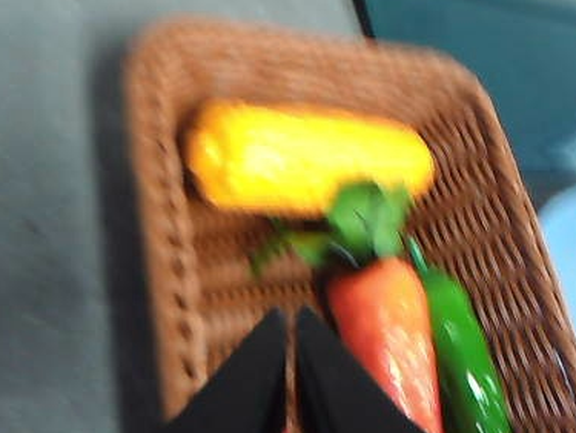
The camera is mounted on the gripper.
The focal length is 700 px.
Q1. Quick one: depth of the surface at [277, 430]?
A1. 10.2 centimetres.

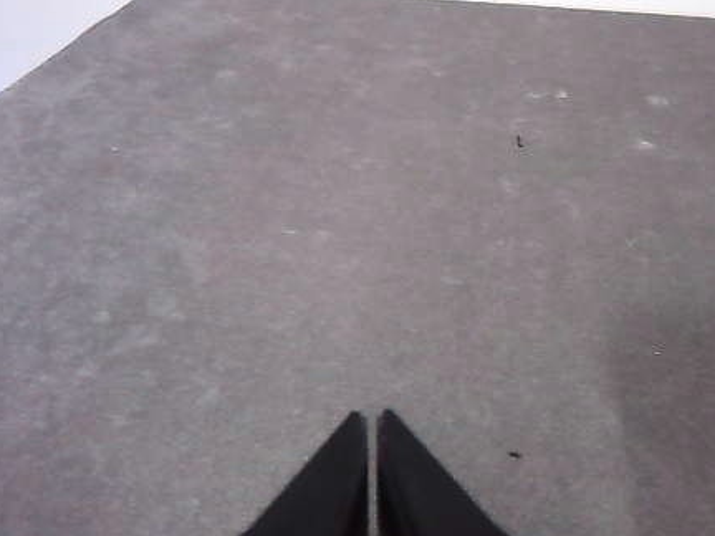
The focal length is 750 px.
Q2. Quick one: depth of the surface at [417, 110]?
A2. 50.8 centimetres.

